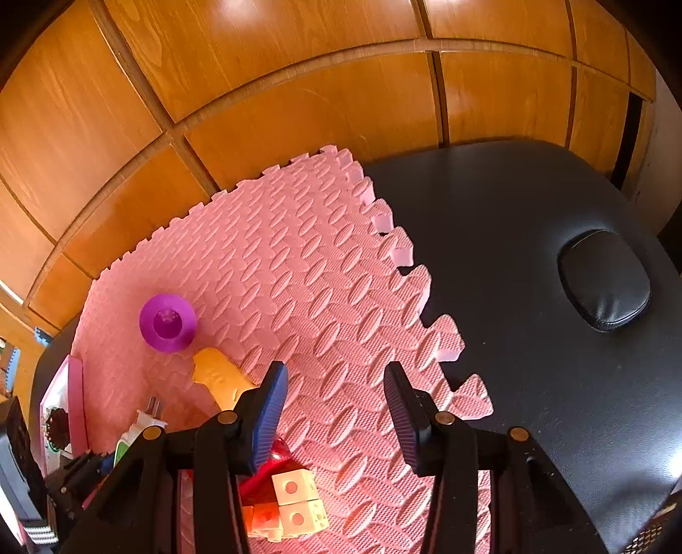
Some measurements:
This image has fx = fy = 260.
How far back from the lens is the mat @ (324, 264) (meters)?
0.222 metres
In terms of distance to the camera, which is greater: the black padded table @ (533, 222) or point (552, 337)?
The black padded table @ (533, 222)
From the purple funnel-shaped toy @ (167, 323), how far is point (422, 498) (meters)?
0.243 metres
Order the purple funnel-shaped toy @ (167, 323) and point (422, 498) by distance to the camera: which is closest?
Point (422, 498)
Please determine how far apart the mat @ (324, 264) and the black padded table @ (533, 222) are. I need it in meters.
0.223 metres
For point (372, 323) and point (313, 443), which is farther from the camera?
Point (372, 323)
